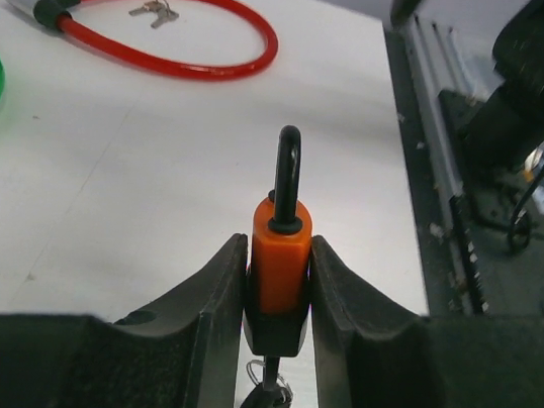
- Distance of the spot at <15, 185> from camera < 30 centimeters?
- yes
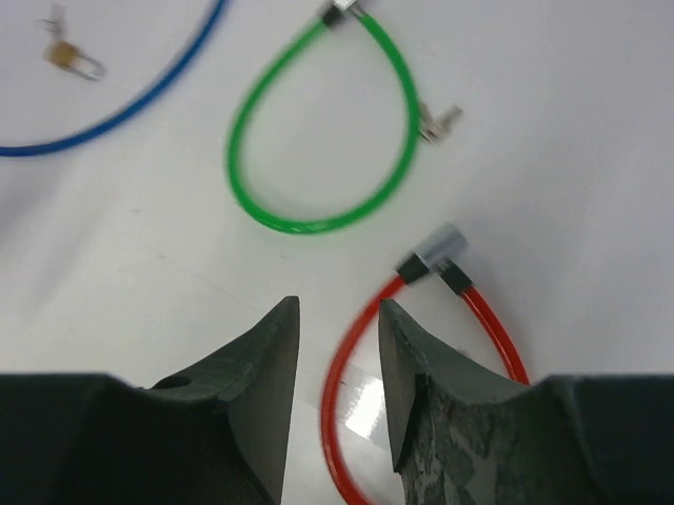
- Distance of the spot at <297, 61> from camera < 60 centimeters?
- yes
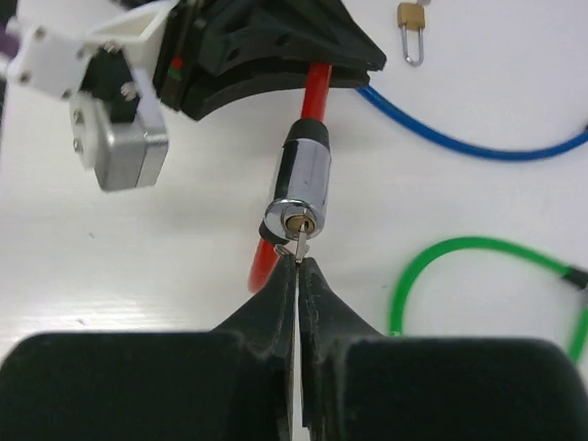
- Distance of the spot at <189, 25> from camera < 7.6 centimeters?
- no
